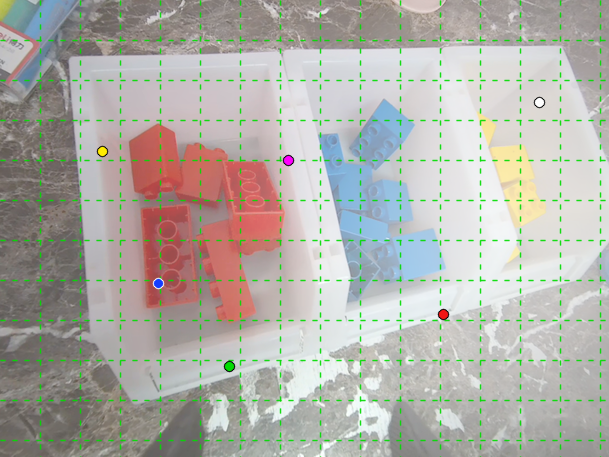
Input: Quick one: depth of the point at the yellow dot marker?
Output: 16.5 cm
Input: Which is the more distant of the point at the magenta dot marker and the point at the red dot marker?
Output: The point at the red dot marker
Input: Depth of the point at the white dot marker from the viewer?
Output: 27.8 cm
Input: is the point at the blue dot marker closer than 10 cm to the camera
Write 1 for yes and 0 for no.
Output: 0
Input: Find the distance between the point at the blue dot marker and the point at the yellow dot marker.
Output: 8.3 cm
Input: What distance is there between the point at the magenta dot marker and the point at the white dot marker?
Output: 24.3 cm
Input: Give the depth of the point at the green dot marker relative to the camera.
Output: 18.4 cm
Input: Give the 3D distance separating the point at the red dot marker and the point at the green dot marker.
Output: 16.0 cm
